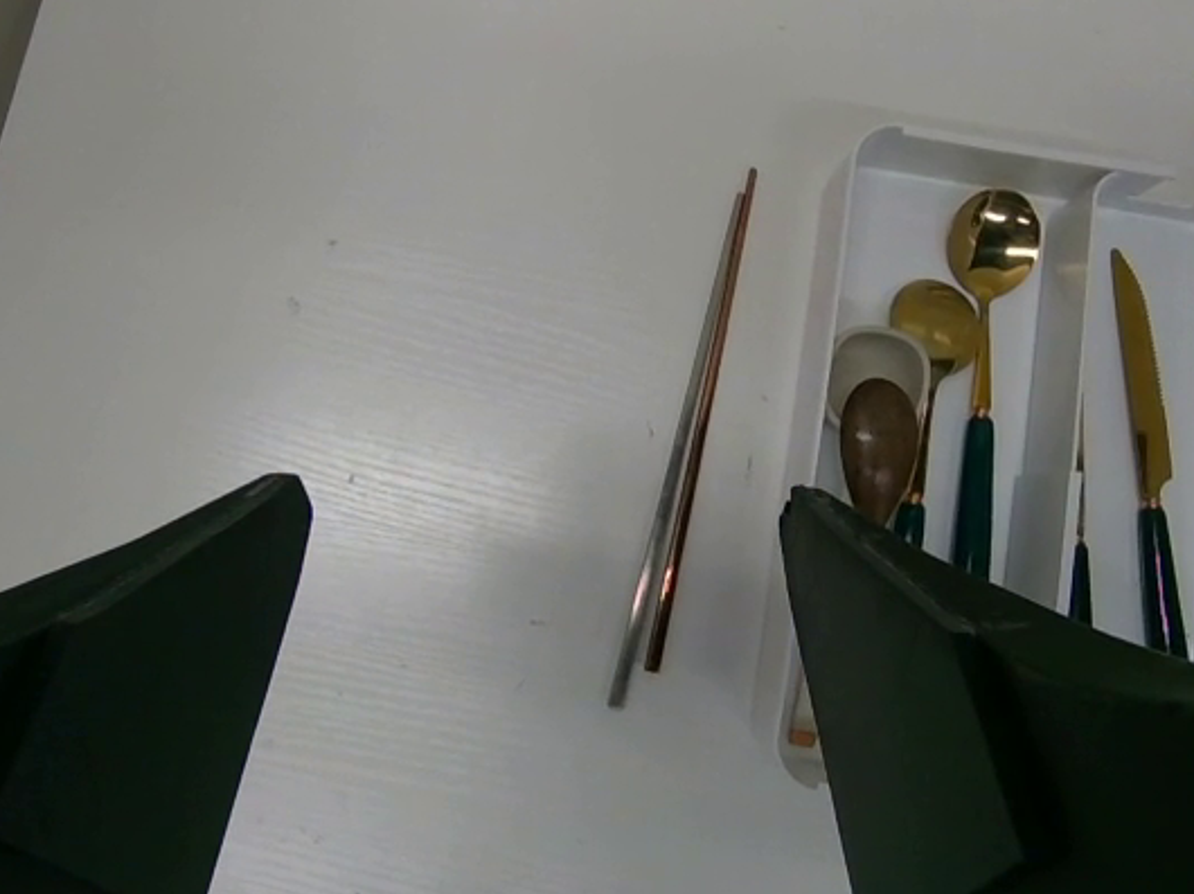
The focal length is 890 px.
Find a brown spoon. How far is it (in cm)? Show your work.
Pixel: (877, 422)
Edge pixels: (841, 452), (915, 452)
Size in pixels = 915 − 841 = 74 px
Actual size ≈ 3.0 cm
Distance = focal length × actual size / size in pixels = 890 × 3.0 / 74 = 36.1 cm
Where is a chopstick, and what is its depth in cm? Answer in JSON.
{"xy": [667, 530], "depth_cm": 38.3}
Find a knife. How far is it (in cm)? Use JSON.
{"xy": [1132, 316], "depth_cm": 39.0}
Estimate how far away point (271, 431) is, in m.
0.391
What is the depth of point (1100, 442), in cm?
38.4
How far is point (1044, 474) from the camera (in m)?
0.368
